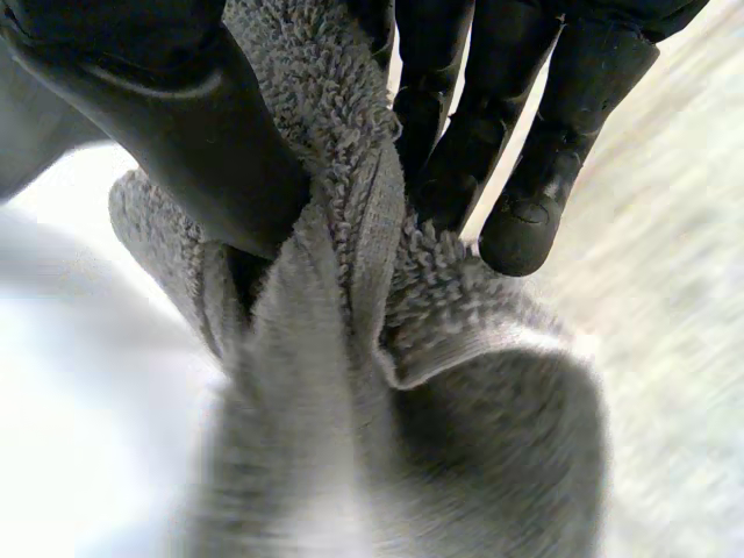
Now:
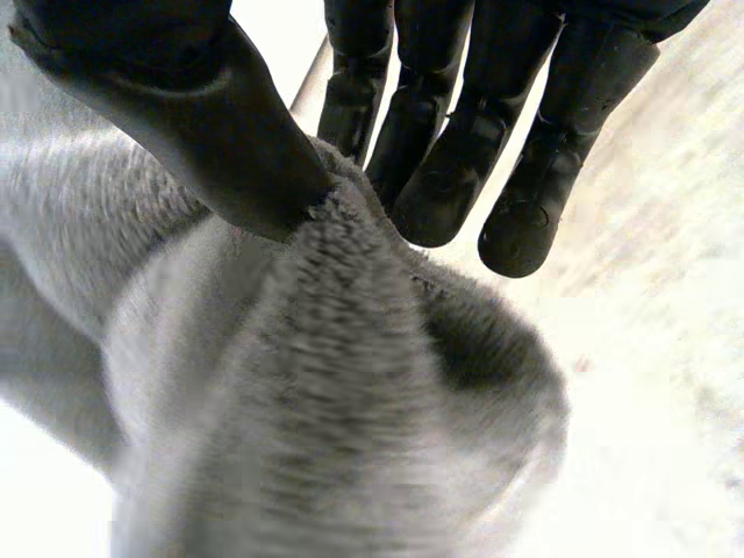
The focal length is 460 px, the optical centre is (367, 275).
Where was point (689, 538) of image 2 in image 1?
out of view
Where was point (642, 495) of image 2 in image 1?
out of view
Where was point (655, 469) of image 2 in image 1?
out of view
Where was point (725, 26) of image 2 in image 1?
[633, 148]
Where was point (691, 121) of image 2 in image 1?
[604, 227]
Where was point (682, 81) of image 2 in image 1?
[597, 190]
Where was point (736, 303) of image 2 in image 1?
[644, 411]
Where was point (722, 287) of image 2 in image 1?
[631, 393]
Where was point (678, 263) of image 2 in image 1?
[590, 364]
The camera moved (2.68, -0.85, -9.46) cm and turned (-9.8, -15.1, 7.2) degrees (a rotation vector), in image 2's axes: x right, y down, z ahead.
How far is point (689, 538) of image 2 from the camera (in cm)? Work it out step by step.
Match in image 1: out of view, so can't triangulate
Depth by eye ≈ 56.8 cm
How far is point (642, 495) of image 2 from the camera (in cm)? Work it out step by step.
Match in image 1: out of view, so can't triangulate
Depth by eye ≈ 60.0 cm
